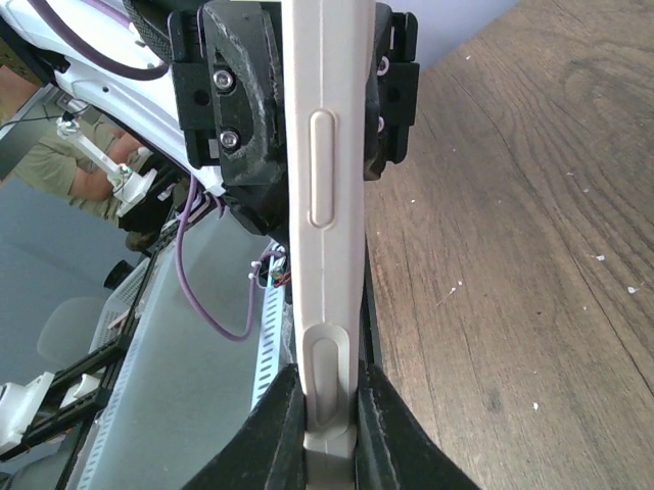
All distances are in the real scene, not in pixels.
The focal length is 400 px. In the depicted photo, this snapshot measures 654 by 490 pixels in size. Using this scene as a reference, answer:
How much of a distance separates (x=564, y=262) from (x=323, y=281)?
0.305 m

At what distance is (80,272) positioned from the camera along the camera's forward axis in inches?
122.65

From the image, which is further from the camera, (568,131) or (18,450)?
(18,450)

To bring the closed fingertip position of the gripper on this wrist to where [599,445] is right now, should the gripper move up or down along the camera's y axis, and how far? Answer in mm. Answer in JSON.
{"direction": "down", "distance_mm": 84}

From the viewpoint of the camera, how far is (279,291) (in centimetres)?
54.0

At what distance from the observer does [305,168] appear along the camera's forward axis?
0.210 feet

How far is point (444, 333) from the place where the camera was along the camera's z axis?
0.344 m

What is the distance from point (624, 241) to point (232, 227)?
2.063 feet

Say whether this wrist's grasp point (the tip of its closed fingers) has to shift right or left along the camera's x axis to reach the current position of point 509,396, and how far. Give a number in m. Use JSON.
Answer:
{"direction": "right", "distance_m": 0.129}

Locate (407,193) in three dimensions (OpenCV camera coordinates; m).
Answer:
(0.100, -0.063, 0.486)

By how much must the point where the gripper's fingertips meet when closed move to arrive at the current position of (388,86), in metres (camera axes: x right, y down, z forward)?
(0.027, -0.107, 0.085)

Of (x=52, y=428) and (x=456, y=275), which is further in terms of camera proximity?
(x=52, y=428)

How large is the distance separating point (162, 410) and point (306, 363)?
577mm

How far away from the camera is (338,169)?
2.51 inches

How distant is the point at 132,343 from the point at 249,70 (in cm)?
78.3

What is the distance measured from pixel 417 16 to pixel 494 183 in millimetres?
384

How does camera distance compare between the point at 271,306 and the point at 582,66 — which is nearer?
the point at 582,66

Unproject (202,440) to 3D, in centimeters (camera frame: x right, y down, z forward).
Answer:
(-14.4, 23.1, 46.7)

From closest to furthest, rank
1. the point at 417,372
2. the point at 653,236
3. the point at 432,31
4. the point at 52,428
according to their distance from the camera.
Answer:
1. the point at 653,236
2. the point at 417,372
3. the point at 432,31
4. the point at 52,428

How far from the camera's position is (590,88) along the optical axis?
0.392m

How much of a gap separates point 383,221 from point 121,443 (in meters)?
0.504

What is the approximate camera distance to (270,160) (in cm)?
12.7

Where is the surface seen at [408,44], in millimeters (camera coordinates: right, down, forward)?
(36, -88, 173)

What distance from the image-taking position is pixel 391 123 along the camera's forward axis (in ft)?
0.613

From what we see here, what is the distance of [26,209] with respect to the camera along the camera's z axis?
9.740ft

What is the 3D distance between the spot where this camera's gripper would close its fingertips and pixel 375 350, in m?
0.299

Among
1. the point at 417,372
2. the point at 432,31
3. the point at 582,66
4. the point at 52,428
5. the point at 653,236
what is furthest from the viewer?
the point at 52,428
